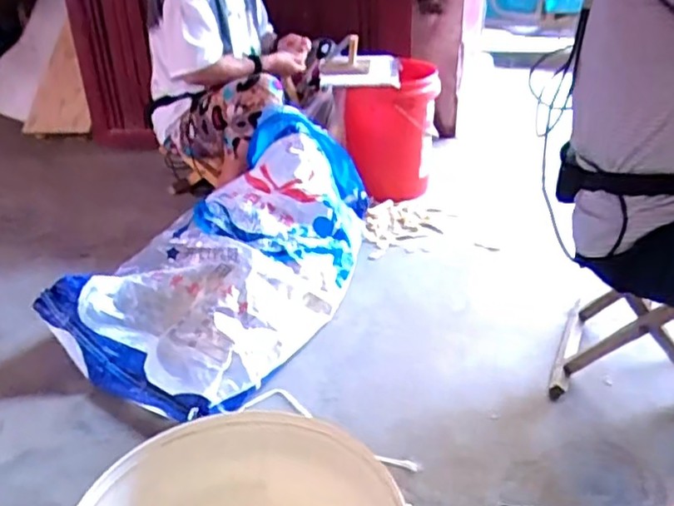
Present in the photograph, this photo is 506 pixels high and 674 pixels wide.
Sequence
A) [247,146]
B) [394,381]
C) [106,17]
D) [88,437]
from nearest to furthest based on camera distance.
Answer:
[88,437] < [394,381] < [247,146] < [106,17]

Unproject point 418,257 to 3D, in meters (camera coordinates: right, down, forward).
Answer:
(0.210, 0.012, 1.663)

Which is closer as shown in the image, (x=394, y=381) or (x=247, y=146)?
(x=394, y=381)

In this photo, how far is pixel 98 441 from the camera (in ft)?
3.59

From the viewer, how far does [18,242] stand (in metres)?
1.70

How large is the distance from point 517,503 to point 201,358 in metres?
0.58

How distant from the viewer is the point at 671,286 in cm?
87.7

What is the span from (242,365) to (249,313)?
0.372 feet

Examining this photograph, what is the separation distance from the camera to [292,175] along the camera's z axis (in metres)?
1.47

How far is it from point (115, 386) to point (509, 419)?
716 millimetres

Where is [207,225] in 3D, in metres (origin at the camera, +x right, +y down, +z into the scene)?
(-0.285, -0.060, 1.430)

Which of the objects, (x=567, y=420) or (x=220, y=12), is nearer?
(x=567, y=420)

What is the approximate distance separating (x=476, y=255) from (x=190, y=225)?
72.6 cm

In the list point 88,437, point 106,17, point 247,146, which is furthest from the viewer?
point 106,17

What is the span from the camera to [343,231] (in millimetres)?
1496

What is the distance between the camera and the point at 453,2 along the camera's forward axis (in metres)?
2.19

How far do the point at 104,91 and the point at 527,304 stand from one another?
1.69 metres

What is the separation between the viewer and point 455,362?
125.5 cm

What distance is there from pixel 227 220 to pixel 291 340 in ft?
1.07

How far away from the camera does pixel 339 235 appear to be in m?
1.49

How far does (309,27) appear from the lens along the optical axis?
7.450ft

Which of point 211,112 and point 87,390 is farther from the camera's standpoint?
point 211,112

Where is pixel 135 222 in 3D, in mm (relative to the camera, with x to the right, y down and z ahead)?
(-550, -83, 1769)
